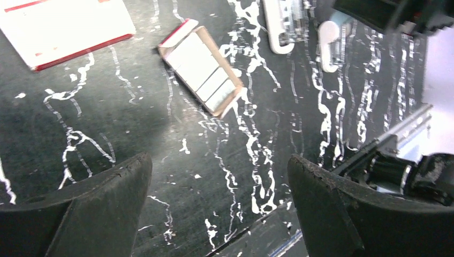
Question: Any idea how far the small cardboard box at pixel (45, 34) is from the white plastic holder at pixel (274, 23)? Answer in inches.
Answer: 7.9 inches

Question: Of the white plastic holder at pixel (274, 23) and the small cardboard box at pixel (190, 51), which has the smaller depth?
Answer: the small cardboard box

